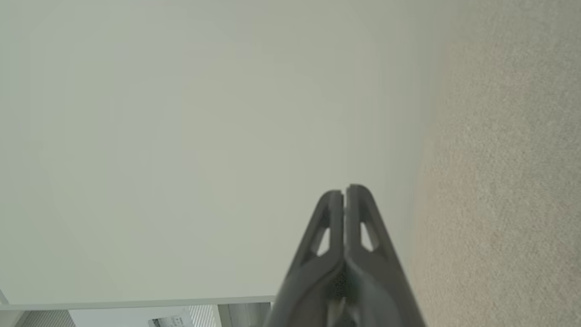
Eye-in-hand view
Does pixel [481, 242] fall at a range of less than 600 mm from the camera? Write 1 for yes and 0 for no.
1
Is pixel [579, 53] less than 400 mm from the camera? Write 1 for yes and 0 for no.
1
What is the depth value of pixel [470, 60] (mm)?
304 mm
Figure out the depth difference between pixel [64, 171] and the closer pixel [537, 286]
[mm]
469 mm
